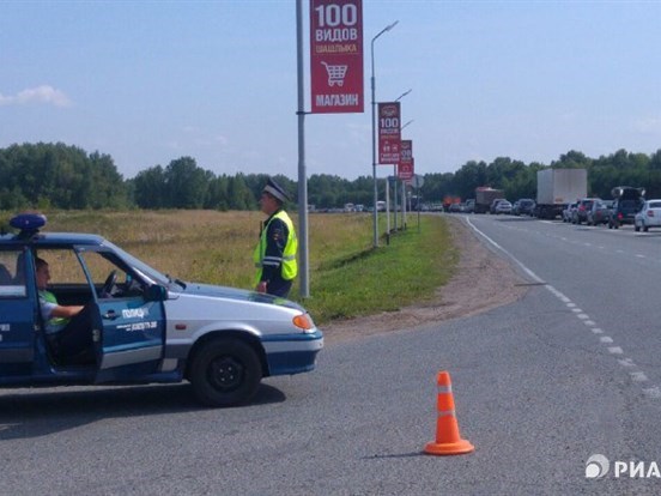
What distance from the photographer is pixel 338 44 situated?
18470mm

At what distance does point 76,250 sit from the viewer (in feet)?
34.0

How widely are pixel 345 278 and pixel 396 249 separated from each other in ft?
47.7

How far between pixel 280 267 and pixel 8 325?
3283 millimetres

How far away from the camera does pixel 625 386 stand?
10911mm

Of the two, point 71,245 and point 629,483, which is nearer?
point 629,483

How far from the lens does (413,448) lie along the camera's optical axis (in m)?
8.52

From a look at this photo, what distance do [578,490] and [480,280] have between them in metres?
17.7

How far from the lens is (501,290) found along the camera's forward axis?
22352 millimetres

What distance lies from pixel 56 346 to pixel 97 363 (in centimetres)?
50

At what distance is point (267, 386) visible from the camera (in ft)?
37.7

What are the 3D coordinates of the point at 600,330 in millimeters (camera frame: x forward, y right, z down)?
(15362, 3551, 1079)

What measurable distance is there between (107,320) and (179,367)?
81 cm

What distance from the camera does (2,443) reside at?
921 centimetres

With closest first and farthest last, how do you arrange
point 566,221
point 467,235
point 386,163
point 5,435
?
point 5,435
point 386,163
point 467,235
point 566,221

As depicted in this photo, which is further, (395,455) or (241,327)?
(241,327)

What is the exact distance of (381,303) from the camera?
19100mm

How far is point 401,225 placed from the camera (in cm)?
7222

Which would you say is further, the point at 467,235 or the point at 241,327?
the point at 467,235

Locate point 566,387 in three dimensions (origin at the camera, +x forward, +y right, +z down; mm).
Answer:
(10946, 2216, 1307)

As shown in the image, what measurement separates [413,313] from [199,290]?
7798 millimetres

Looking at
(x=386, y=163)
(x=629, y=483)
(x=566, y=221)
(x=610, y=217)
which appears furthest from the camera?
(x=566, y=221)

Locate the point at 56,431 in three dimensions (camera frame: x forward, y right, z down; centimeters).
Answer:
(962, -226, 152)
